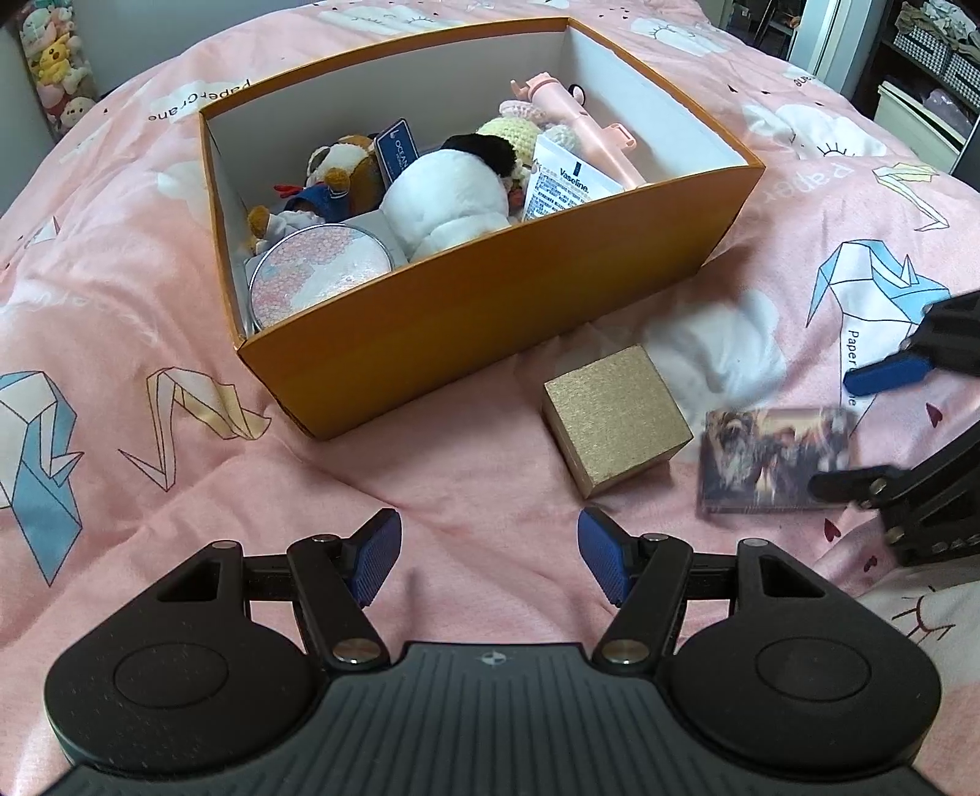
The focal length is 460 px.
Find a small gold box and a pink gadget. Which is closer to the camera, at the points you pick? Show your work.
Small gold box: at (614, 418), depth ~ 21.6 cm
Pink gadget: at (604, 144), depth ~ 26.3 cm
Depths: 21.6 < 26.3
Closer to the camera: small gold box
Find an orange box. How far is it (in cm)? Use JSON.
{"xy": [451, 313], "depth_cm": 20.2}
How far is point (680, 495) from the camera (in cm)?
23.5
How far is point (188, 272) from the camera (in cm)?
22.9
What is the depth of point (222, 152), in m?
0.242
